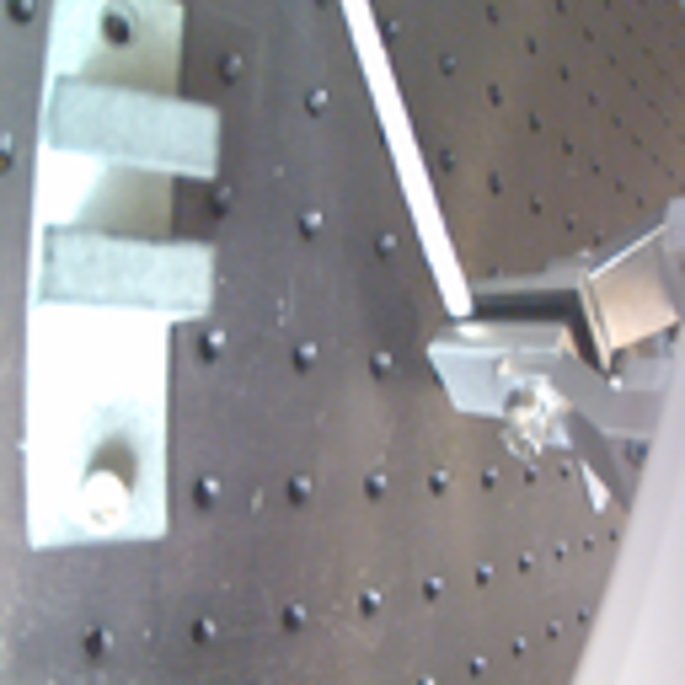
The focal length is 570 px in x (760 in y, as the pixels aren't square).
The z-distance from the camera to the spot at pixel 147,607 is 11.7 cm.
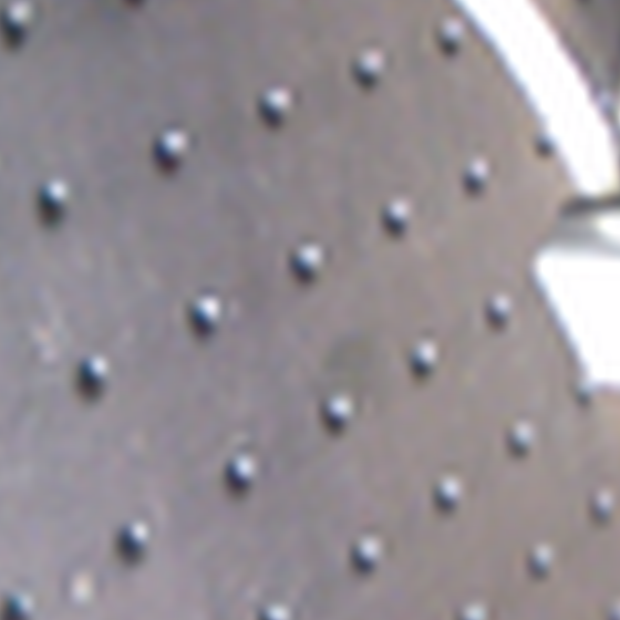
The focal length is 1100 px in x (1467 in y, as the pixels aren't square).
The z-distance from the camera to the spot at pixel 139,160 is 20.6 cm.
